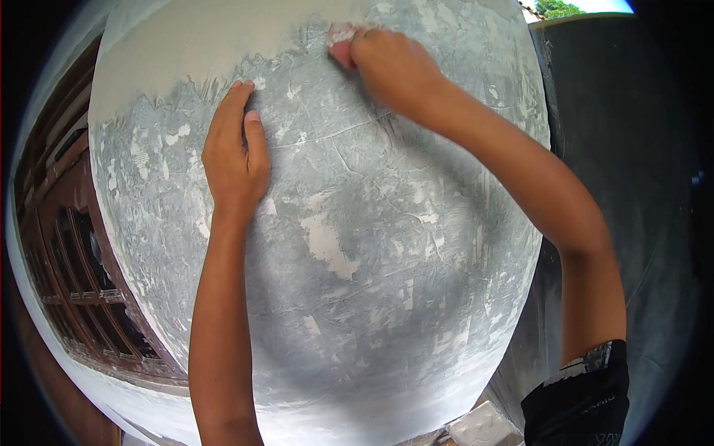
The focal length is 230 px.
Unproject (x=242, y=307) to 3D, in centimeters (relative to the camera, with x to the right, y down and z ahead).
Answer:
(-12.4, 8.7, 21.8)

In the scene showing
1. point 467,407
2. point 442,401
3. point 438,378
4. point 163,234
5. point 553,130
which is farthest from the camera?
point 467,407

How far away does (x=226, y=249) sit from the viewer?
209 mm

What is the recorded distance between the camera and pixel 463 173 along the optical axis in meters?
0.321

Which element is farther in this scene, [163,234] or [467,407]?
[467,407]

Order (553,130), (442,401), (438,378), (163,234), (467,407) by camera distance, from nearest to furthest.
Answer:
(163,234), (553,130), (438,378), (442,401), (467,407)

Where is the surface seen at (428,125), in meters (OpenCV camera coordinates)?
(0.064, -0.092, 0.182)

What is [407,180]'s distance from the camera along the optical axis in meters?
0.307

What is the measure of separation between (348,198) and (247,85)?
19.2cm

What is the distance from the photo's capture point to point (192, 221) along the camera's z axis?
0.257 m

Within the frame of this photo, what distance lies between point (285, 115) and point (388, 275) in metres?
0.274

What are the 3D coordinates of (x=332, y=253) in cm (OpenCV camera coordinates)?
(-3.4, 3.4, 31.7)

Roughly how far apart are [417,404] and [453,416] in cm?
43.3

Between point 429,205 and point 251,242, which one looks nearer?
point 251,242

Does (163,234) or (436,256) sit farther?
(436,256)

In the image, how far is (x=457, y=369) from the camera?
1.677 feet

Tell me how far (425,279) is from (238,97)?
37.8 cm

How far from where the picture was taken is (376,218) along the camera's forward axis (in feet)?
1.032

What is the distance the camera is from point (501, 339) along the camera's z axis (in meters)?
0.522

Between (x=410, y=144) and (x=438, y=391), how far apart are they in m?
0.693

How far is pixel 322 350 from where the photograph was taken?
0.376m

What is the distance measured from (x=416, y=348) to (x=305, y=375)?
242mm

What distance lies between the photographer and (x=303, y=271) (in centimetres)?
31.9
